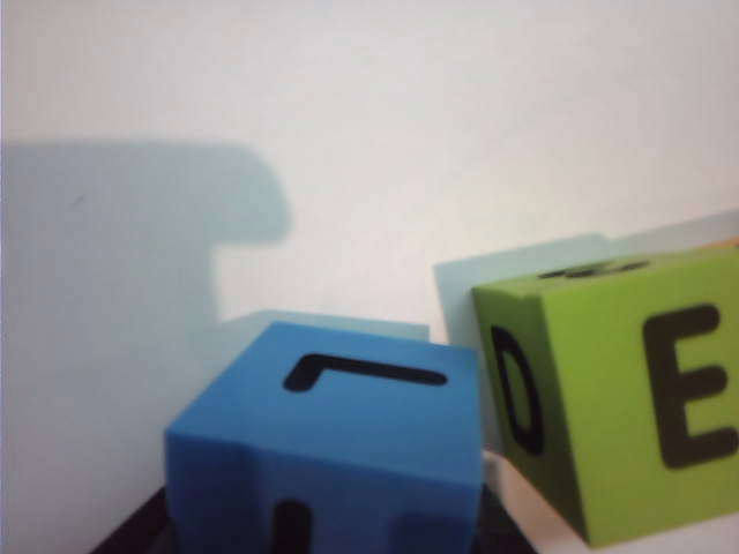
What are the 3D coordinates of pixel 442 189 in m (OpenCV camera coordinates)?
(0.018, -0.025, 0.148)

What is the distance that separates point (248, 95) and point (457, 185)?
62 millimetres

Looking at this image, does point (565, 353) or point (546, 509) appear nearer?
point (565, 353)

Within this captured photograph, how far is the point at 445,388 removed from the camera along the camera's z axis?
0.09 m

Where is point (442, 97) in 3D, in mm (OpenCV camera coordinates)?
(18, -51, 148)

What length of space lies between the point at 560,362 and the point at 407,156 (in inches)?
2.99

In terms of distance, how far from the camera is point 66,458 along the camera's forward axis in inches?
5.44

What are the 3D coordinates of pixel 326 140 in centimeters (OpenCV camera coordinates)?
(-1.5, -3.8, 14.5)

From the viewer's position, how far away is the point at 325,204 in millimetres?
145

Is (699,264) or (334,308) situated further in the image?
(334,308)

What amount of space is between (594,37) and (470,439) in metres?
0.13

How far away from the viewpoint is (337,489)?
2.83 inches

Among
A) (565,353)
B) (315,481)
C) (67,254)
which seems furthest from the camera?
(67,254)

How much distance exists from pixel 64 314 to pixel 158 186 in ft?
0.14

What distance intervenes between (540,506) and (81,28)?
18.2cm

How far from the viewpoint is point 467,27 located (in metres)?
0.15

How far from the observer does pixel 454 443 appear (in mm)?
77

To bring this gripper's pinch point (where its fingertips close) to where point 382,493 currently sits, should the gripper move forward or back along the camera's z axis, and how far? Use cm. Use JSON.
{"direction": "back", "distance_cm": 2.4}

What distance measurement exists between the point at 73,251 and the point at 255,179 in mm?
51

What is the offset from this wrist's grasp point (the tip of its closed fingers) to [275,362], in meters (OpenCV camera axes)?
(-0.010, -0.022, 0.001)

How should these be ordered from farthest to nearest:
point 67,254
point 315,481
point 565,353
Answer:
point 67,254 → point 565,353 → point 315,481

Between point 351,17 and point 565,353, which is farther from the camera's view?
point 351,17

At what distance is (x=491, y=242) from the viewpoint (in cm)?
14.9

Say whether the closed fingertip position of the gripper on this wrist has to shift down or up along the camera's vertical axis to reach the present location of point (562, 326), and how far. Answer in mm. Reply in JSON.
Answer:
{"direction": "up", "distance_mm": 29}

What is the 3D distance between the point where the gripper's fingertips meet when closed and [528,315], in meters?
0.05

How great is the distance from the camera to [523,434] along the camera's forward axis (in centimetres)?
12.3

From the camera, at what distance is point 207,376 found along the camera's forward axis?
142 millimetres
